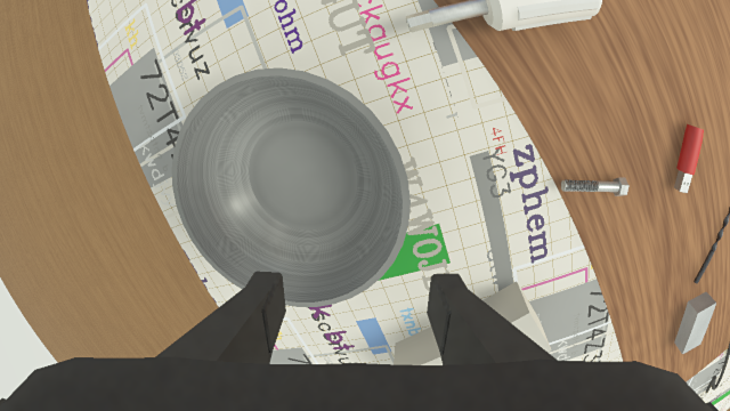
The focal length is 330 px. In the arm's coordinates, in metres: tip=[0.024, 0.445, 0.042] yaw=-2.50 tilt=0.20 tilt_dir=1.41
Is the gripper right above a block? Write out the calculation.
Block: pixel (695, 322)
Spot straight below the gripper: (377, 205)
Offset right in the image ≈ 0.265 m
Offset up in the image ≈ -0.083 m
Image right, in the arm's axes = (cos(yaw), sin(yaw)) = (cos(-2.50), sin(-2.50)) = (-0.801, -0.598)
Image up, in the arm's axes = (-sin(yaw), cos(yaw)) = (0.598, -0.801)
Move = offset right × image right + offset up × image up = 0.265 × (-0.801, -0.598) + (-0.083) × (0.598, -0.801) = (-0.262, -0.092) m
Target = tip + move = (0.024, 0.445) + (-0.262, -0.092) = (-0.238, 0.353) m
Length of the move = √((-0.262)² + (-0.092)²) = 0.278 m
Lined up (within 0.02 m)? 0.278 ≥ 0.02, so no
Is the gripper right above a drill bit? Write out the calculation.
Drill bit: pixel (712, 250)
Spot straight below the gripper: (377, 205)
Offset right in the image ≈ 0.257 m
Offset up in the image ≈ -0.024 m
Image right, in the arm's axes = (cos(yaw), sin(yaw)) = (cos(-2.50), sin(-2.50)) = (-0.801, -0.598)
Image up, in the arm's axes = (-sin(yaw), cos(yaw)) = (0.598, -0.801)
Move = offset right × image right + offset up × image up = 0.257 × (-0.801, -0.598) + (-0.024) × (0.598, -0.801) = (-0.220, -0.134) m
Target = tip + move = (0.024, 0.445) + (-0.220, -0.134) = (-0.196, 0.311) m
Length of the move = √((-0.220)² + (-0.134)²) = 0.258 m
Lined up (within 0.02 m)? 0.258 ≥ 0.02, so no
